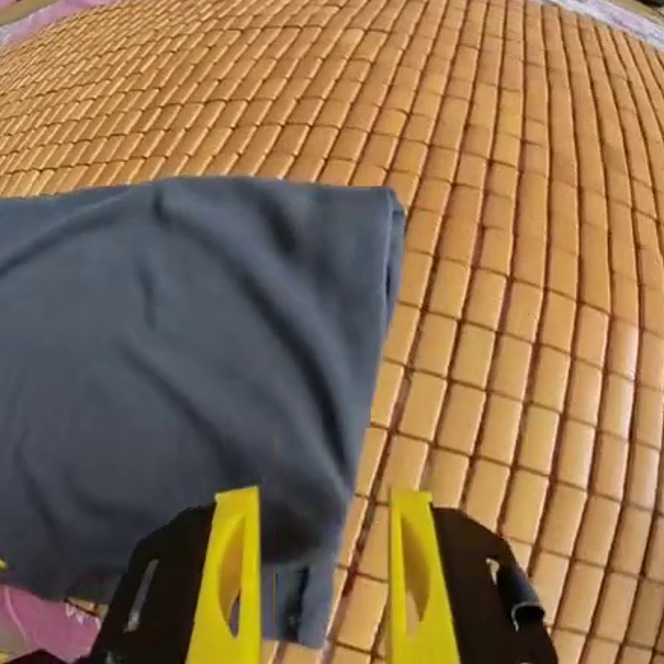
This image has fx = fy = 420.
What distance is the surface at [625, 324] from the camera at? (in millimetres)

Somewhere near 244mm.

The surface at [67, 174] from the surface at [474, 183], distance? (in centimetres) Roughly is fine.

About 36cm.

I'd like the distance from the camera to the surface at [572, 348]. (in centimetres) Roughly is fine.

I'd estimate 24cm.

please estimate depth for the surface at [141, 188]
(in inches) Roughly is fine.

Somewhere near 13in.

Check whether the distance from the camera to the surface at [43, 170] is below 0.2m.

no

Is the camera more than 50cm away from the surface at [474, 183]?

no

